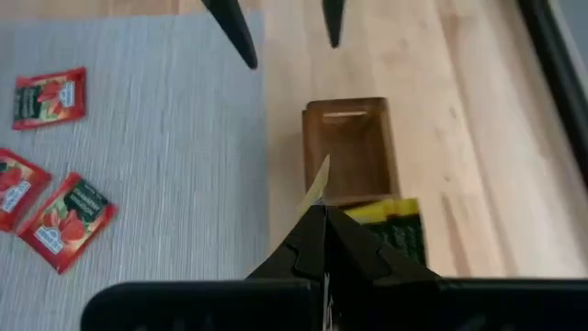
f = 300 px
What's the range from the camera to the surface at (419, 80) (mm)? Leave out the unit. 329
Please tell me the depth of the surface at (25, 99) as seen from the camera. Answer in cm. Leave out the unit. 32.9
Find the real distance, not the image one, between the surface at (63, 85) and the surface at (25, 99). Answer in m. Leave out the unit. 0.043
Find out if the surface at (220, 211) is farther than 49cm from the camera no
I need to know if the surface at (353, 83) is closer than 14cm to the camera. no
